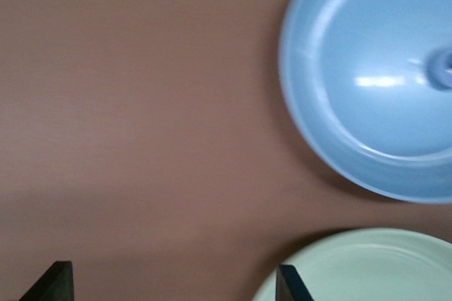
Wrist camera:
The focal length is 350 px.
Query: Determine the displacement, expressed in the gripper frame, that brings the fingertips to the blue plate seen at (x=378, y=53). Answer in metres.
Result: 0.144 metres to the right, then 0.125 metres up, then 0.100 metres forward.
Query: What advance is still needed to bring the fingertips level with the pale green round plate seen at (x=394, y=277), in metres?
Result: 0.085 metres.
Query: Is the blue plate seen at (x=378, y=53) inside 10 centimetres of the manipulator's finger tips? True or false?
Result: False.
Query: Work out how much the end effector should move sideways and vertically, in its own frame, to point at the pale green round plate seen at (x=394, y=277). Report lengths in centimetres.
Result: 15.6 centimetres to the right, then 3.9 centimetres down.
